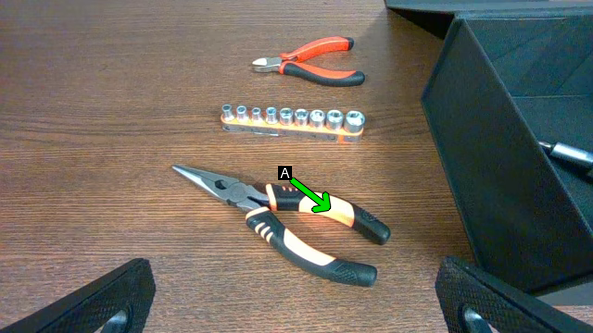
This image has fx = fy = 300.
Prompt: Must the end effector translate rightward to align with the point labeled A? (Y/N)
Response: Y.

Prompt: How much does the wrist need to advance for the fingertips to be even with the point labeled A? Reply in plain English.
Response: Approximately 103 mm.

